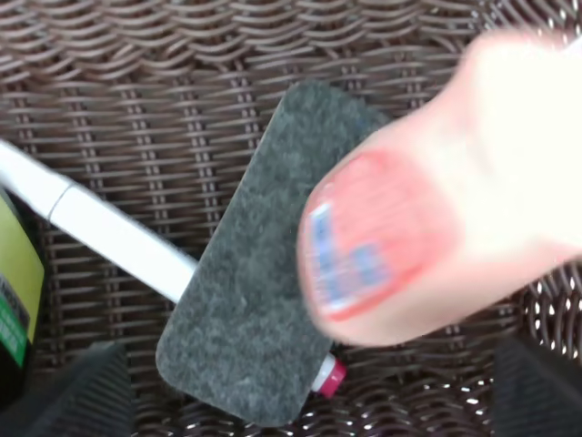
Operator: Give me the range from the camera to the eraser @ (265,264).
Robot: 17.9 centimeters
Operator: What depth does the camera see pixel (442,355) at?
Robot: 20.8 centimeters
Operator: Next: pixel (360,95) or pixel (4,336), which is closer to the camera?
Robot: pixel (4,336)
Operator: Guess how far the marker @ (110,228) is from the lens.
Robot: 19.1 centimeters
